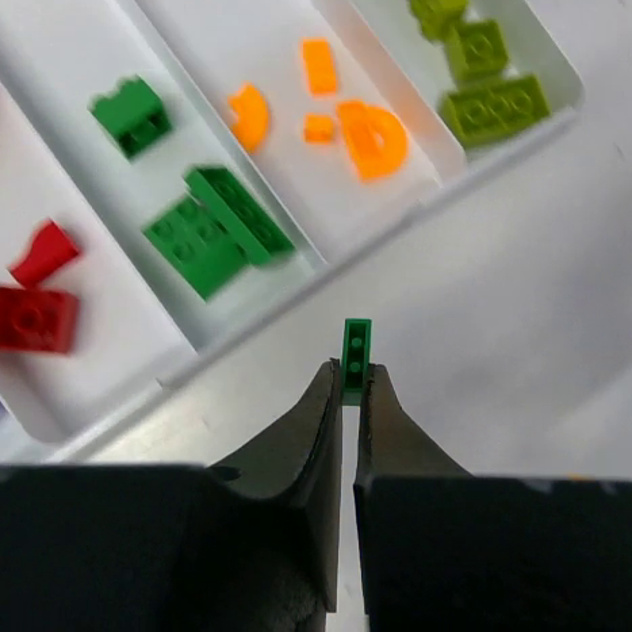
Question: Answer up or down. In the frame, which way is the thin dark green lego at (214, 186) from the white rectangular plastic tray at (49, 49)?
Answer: down

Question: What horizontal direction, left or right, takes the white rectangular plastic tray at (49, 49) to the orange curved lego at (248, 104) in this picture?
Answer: right

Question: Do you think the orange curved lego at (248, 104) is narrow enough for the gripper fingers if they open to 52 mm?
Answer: yes

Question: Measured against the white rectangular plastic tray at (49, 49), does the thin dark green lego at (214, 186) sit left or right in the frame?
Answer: right

